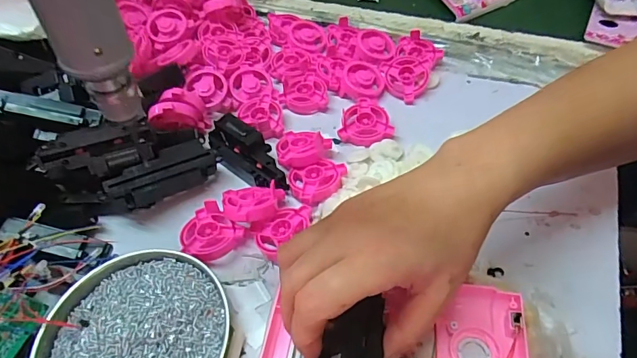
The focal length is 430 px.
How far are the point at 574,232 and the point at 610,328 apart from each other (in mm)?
80

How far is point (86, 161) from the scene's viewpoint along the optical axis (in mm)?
374

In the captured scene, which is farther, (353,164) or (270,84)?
(270,84)

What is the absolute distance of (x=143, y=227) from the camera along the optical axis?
0.392m

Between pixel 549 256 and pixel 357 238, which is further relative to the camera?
pixel 549 256

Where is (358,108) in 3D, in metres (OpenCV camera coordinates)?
(0.041, -0.074, 0.449)

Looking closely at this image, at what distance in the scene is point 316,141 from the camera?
1.355ft

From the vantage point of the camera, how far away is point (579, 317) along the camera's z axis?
314 mm

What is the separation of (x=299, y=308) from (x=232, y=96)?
0.310 m

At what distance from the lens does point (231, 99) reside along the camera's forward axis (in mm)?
468

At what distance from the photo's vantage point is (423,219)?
228 mm

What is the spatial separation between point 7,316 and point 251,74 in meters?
0.319

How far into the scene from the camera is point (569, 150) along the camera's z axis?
0.262 meters

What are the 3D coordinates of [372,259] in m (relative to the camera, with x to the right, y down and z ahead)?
(0.027, 0.040, 0.217)

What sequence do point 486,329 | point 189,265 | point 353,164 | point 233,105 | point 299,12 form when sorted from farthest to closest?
point 299,12 → point 233,105 → point 353,164 → point 189,265 → point 486,329

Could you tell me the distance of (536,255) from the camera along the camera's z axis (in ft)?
1.142

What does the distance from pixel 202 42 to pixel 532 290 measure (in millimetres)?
421

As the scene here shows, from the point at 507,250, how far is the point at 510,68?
0.771 feet

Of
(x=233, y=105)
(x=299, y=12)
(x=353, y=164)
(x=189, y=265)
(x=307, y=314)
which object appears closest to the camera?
(x=307, y=314)

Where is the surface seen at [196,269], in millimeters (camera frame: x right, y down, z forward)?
(-96, 71, 337)

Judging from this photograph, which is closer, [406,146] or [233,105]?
[406,146]

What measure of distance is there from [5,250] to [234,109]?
244mm

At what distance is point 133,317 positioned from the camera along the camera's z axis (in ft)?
1.057
